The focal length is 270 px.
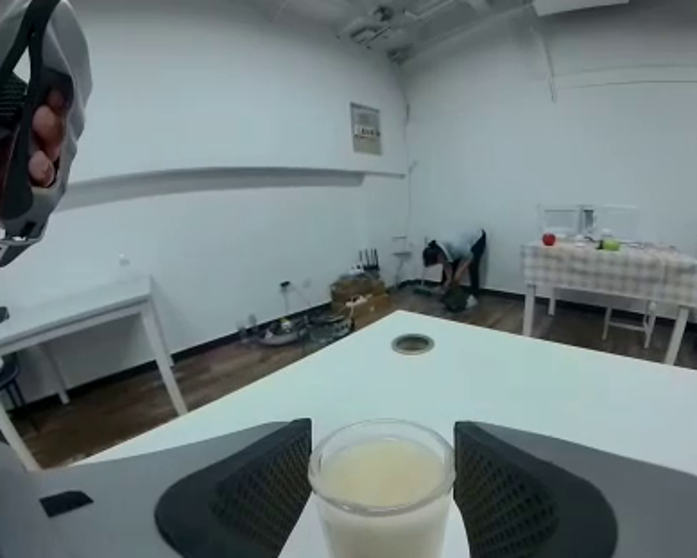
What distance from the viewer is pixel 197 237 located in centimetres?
202.7

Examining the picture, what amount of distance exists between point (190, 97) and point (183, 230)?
101.6 cm

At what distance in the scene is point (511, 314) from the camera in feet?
7.375

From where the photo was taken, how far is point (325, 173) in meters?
2.610

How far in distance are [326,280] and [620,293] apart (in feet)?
8.007

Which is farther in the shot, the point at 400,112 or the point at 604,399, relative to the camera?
the point at 400,112

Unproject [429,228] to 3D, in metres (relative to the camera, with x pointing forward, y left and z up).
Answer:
(3.178, -0.977, 0.621)

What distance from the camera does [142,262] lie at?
1796 millimetres

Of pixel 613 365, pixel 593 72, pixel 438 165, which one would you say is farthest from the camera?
pixel 438 165

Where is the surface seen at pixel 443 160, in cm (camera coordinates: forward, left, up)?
(282.3, -105.5, 136.1)

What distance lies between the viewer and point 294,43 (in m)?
2.085

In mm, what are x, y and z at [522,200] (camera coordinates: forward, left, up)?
(2273, -1679, 793)

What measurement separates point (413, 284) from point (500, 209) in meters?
1.490

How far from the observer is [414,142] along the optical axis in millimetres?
3048

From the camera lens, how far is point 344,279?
2852mm

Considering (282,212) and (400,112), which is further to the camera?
(400,112)

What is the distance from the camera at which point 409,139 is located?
3093 mm

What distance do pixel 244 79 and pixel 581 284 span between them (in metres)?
2.829

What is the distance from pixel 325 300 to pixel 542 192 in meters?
2.419

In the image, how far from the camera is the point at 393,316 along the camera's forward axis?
0.506 m

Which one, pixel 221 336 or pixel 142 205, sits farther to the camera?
pixel 221 336

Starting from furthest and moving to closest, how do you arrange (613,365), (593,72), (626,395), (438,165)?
(438,165), (593,72), (613,365), (626,395)

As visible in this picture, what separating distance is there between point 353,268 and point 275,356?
137.2cm
